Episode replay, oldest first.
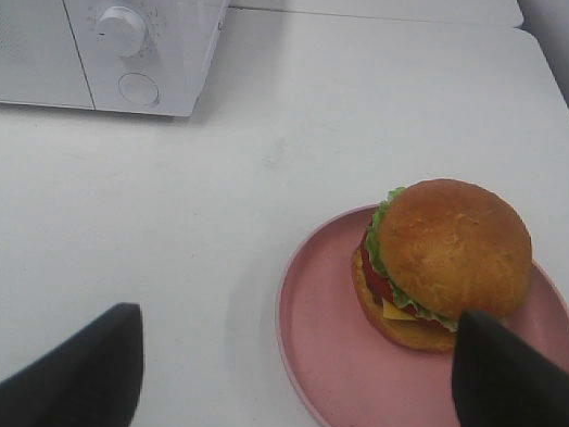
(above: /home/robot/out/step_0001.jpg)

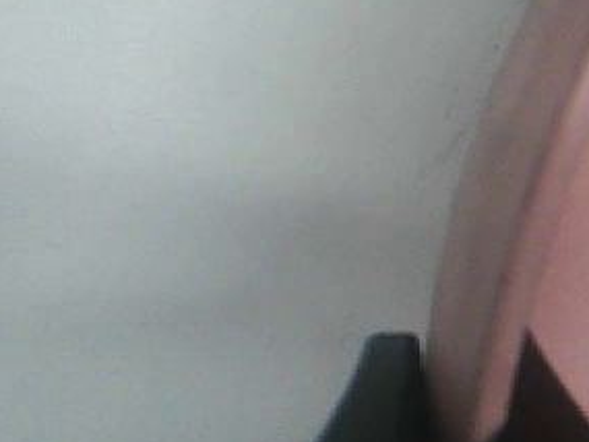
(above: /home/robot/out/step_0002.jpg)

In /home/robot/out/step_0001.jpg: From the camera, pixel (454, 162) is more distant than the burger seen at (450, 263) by 19 centimetres.
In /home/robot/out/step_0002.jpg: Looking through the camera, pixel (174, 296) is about 21 centimetres away.
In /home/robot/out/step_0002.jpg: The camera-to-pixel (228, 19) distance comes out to 20 centimetres.
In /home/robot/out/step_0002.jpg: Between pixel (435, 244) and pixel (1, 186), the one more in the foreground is pixel (1, 186).
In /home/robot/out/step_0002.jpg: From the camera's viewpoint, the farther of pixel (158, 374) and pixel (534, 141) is pixel (158, 374).
